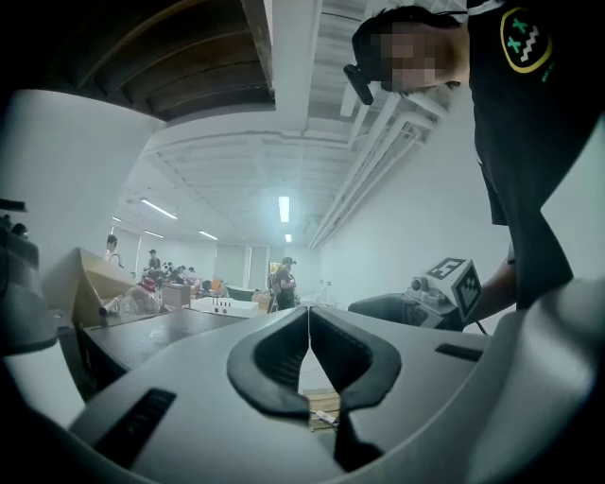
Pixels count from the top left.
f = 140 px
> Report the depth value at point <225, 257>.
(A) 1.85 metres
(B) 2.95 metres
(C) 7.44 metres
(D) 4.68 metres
(D) 4.68 metres
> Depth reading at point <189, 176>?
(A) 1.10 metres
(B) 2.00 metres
(B) 2.00 metres
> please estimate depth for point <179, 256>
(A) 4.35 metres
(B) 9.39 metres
(A) 4.35 metres
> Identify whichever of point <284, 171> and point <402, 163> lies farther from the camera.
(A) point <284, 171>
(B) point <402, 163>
(A) point <284, 171>
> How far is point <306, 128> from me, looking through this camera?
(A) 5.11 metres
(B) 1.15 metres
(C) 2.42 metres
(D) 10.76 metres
(B) 1.15 metres
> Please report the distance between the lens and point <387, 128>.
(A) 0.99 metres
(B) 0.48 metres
(A) 0.99 metres
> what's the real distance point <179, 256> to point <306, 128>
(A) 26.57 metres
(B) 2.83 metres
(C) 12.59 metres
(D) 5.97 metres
(D) 5.97 metres
